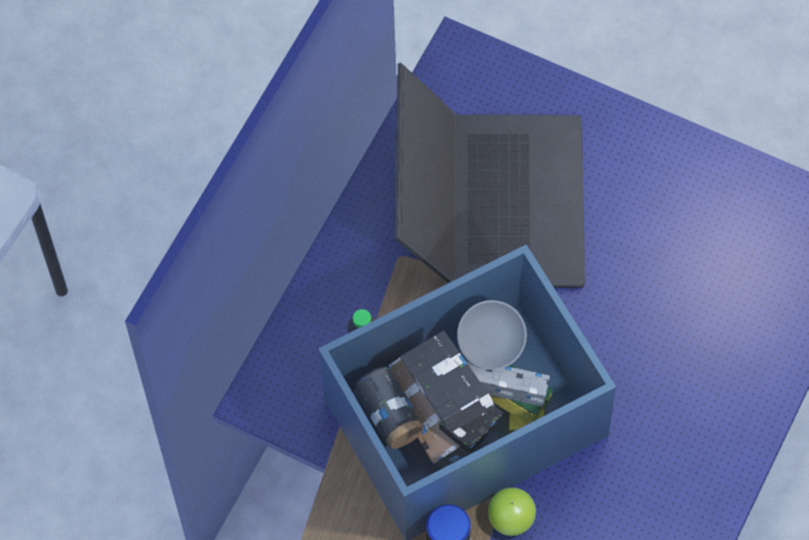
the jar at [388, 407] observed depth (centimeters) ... 427
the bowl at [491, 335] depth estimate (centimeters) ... 432
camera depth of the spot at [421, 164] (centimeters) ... 448
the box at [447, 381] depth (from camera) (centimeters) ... 420
